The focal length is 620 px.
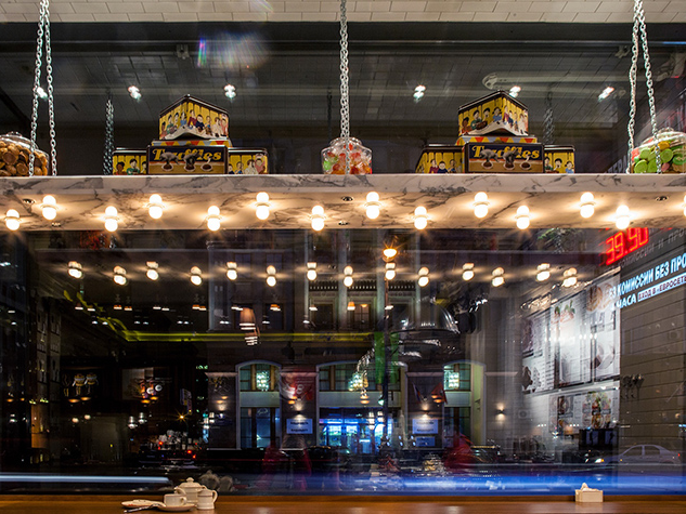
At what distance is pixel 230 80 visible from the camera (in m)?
3.88

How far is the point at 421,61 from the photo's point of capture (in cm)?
384

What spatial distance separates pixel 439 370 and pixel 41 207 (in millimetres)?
2343

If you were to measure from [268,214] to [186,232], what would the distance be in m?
1.20

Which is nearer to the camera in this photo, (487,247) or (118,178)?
(118,178)

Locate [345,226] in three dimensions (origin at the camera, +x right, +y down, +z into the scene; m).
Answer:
(0.01, -0.15, 3.09)

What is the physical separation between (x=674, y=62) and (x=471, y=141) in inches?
73.9

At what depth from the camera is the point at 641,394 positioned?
3.61 metres

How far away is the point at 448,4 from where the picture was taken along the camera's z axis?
142 inches

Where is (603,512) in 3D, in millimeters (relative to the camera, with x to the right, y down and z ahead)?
(1165, 1145, 2806)

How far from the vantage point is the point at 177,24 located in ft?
12.3

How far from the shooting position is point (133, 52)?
12.5 ft

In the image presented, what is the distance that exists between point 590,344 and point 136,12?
3.31 metres

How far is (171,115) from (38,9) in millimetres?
1499

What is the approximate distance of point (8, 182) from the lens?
8.43ft

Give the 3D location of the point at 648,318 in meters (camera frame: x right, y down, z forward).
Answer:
(1.78, 0.36, 3.65)

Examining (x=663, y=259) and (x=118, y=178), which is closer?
(x=118, y=178)

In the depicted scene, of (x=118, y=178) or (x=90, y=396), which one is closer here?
(x=118, y=178)

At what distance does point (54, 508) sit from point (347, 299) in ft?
6.19

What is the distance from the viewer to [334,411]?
3.76 metres

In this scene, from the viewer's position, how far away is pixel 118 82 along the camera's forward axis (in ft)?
12.7
